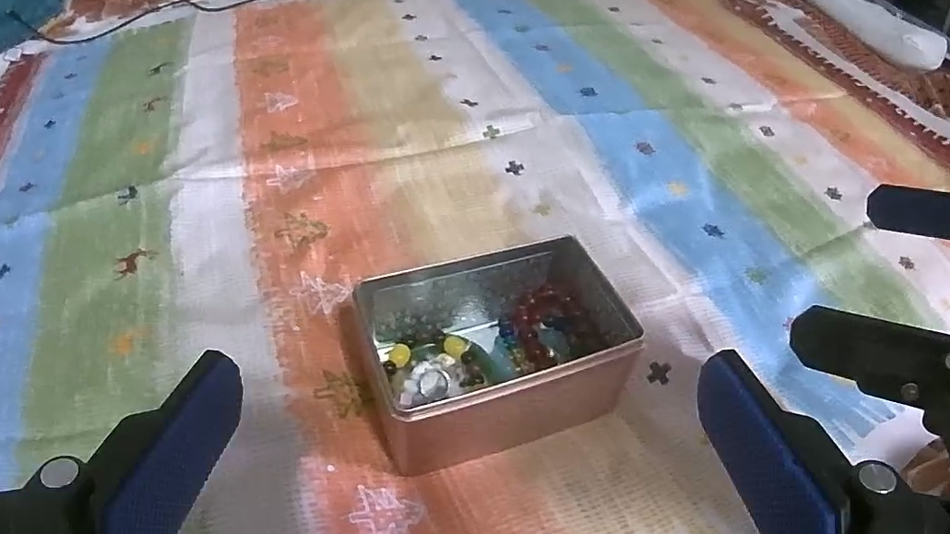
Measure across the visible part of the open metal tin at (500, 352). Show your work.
Actual size: about 11.4 cm
Opposite edges: (470, 256), (529, 442)
Apparent size = sqrt((529 - 470)^2 + (442 - 256)^2) = 195 px
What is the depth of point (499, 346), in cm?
35.3
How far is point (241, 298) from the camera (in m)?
0.36
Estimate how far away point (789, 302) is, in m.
0.40
